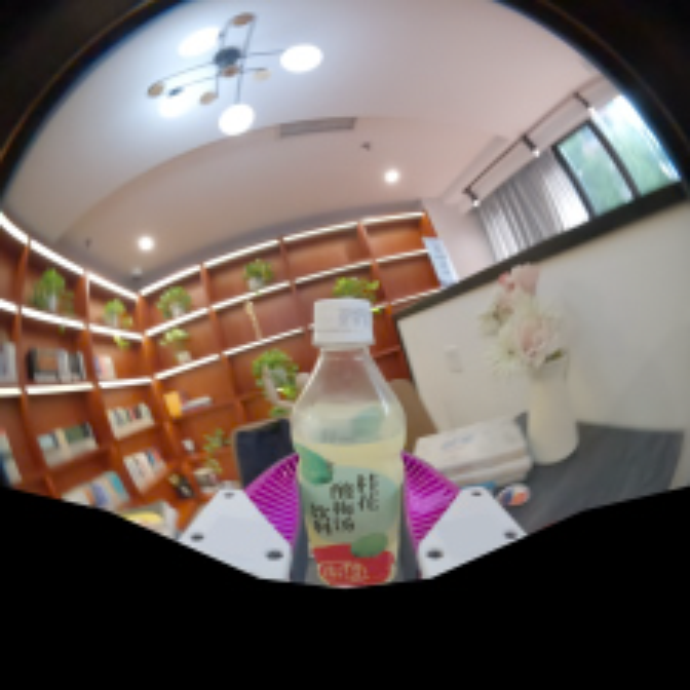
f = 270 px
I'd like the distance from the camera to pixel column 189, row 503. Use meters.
about 1.970 meters
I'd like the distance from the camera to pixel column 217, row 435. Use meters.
about 2.251 meters
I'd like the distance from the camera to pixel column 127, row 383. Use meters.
about 1.712 meters
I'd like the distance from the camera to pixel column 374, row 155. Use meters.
about 1.681 meters
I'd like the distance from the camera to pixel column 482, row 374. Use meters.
about 0.808 meters
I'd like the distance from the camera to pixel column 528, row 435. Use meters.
about 0.423 meters
